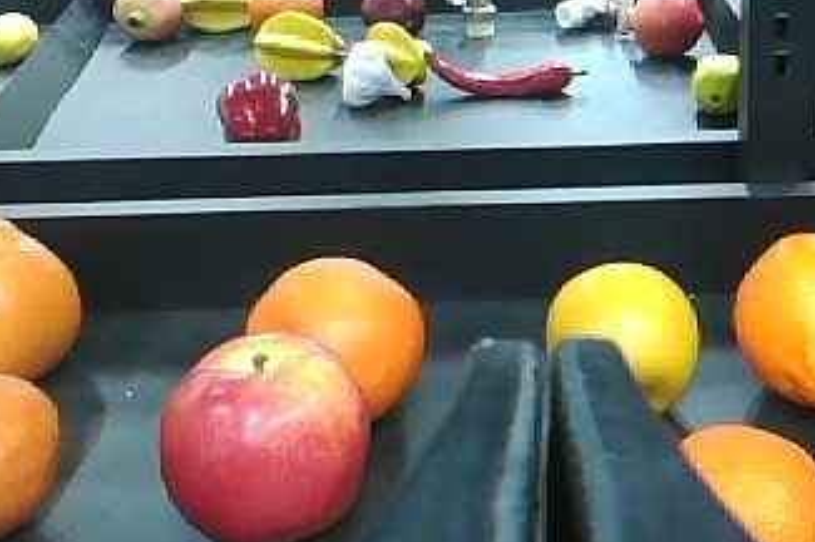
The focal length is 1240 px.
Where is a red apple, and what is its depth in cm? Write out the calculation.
Position in the image: (262, 437)
Edge pixels: (161, 441), (369, 441)
Span in the image = 369 − 161 = 208 px
True span ≈ 9.2 cm
Depth = focal length × true span / span in the image = 1240 × 9.2 / 208 = 54.8 cm
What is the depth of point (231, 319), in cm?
81.6
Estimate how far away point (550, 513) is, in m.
0.11
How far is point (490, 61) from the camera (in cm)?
125.2
